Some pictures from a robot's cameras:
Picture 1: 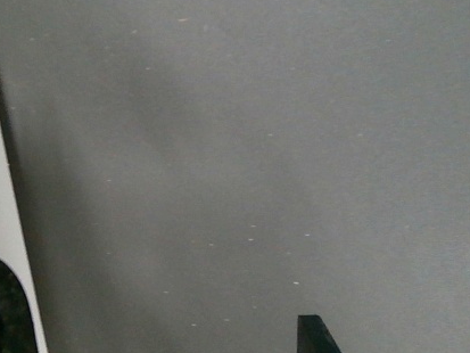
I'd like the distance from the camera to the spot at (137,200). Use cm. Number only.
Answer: 27.6
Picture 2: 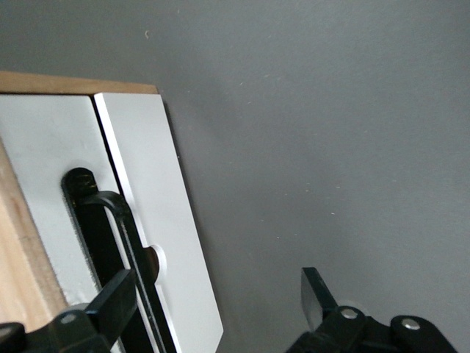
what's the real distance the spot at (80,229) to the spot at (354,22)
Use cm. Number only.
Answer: 30.7
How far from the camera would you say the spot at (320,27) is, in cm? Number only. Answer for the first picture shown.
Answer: 25.2
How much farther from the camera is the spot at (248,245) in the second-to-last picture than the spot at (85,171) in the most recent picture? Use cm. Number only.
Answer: 6.7
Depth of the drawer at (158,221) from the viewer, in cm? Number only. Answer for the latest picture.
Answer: 27.7
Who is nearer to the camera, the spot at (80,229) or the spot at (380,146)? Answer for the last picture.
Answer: spot at (80,229)
